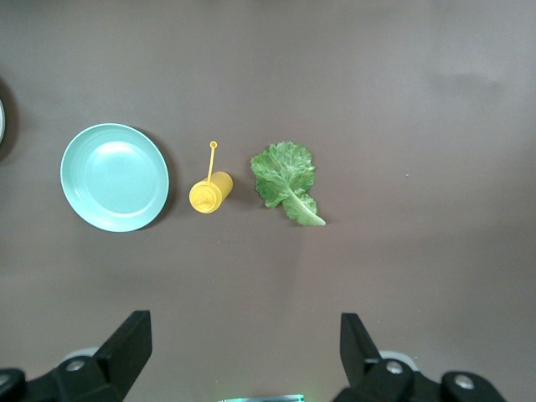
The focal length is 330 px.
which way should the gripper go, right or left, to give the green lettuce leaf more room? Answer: Left
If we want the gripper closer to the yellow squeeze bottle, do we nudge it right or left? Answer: Left
